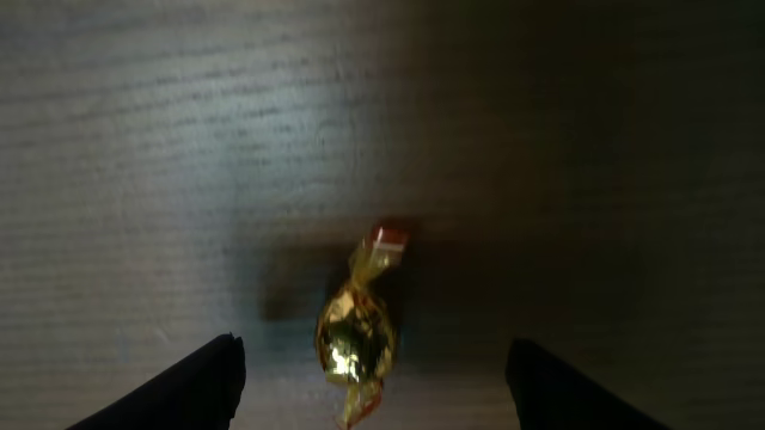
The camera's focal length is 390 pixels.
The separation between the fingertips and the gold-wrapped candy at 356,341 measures 0.8 centimetres.
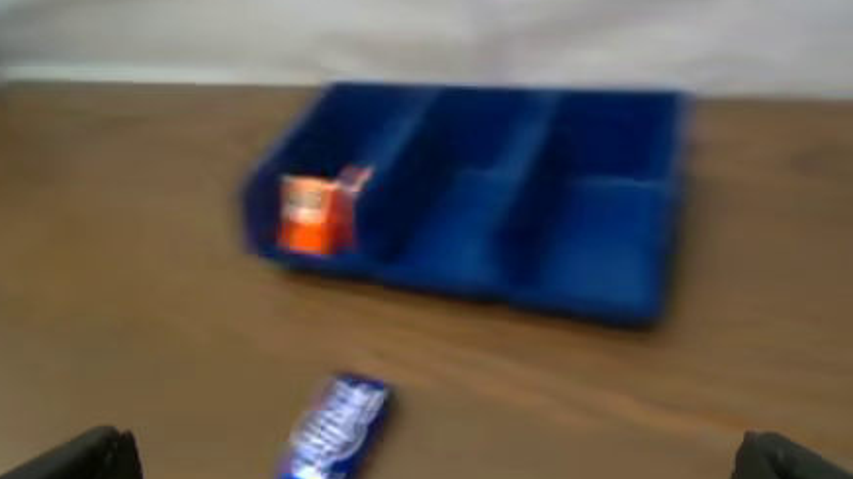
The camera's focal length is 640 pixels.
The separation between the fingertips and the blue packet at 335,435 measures 28.0 centimetres.
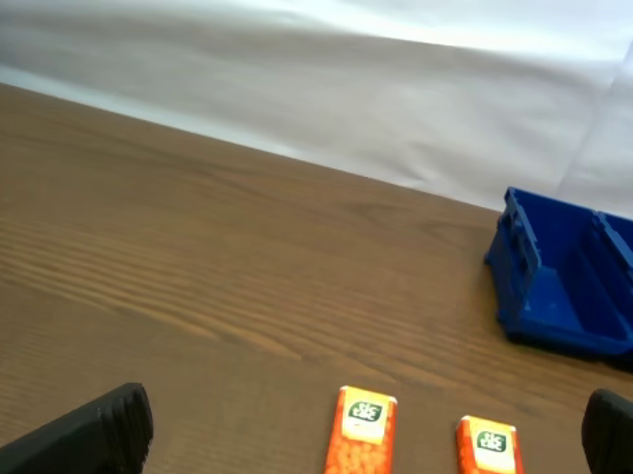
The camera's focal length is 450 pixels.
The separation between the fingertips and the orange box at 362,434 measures 19.1 centimetres.
